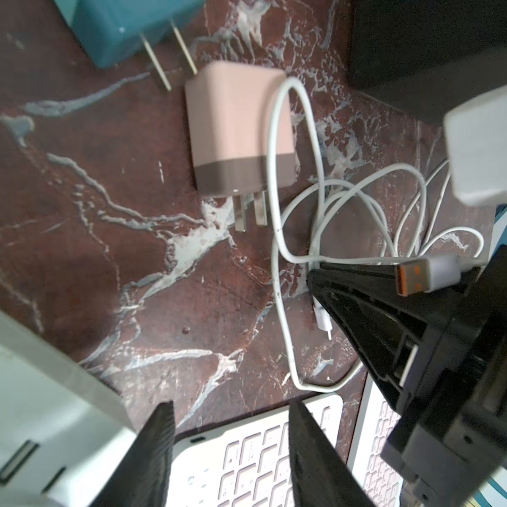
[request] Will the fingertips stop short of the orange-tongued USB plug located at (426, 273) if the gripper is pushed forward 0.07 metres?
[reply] no
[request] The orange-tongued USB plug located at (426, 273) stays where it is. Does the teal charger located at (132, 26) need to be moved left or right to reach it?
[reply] right
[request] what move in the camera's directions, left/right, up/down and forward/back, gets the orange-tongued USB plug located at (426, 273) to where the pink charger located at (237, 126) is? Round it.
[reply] left: 0.08 metres, up: 0.05 metres and back: 0.02 metres
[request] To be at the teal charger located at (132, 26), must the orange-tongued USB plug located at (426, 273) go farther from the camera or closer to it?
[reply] closer
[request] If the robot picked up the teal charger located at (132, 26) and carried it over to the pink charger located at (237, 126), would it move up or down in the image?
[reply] down
